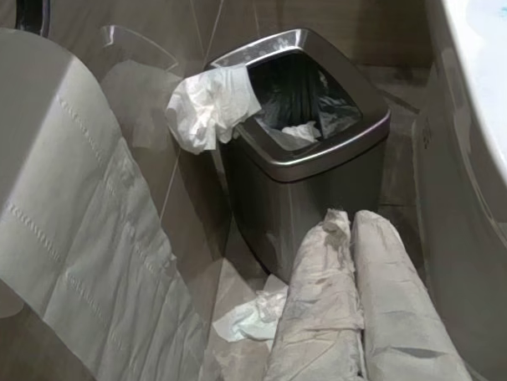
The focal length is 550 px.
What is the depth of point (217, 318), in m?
0.870
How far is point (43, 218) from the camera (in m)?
0.209
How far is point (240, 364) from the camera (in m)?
0.829
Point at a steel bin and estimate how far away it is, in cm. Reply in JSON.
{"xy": [304, 156], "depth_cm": 62.8}
